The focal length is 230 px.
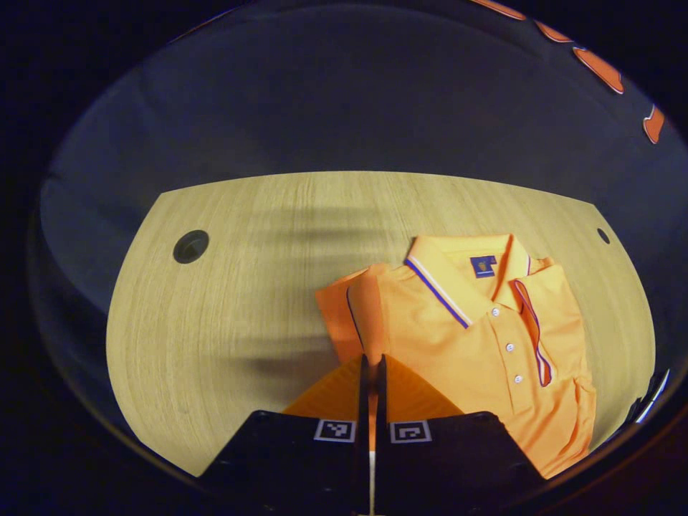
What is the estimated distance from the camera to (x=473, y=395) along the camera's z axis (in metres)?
0.14

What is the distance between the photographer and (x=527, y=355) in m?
0.16

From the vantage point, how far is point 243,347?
0.19m

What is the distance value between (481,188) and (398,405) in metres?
0.39

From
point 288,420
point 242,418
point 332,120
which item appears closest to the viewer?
point 288,420

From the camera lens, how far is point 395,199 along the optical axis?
30.5 centimetres

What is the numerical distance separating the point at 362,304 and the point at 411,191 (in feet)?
0.76

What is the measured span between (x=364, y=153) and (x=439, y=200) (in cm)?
13.7

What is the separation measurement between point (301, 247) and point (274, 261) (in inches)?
1.37

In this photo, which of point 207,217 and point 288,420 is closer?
point 288,420

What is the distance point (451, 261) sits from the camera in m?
0.23

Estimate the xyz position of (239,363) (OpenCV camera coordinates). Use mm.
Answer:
(-103, 111, 181)

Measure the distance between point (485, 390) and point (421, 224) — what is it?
0.762ft

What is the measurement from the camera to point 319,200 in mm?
303

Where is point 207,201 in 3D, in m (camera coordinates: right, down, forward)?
(-0.223, -0.103, 0.313)

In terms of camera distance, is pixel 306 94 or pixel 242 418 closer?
pixel 242 418

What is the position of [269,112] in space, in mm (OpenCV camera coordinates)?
(-103, -212, 230)

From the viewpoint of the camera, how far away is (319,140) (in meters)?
0.28

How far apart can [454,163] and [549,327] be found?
308 mm

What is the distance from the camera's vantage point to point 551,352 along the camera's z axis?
0.511 ft

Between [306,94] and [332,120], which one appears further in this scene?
[332,120]

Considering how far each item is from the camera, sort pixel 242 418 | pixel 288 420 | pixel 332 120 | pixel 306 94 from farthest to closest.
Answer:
pixel 332 120 > pixel 306 94 > pixel 242 418 > pixel 288 420

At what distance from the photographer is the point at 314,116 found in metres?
0.24
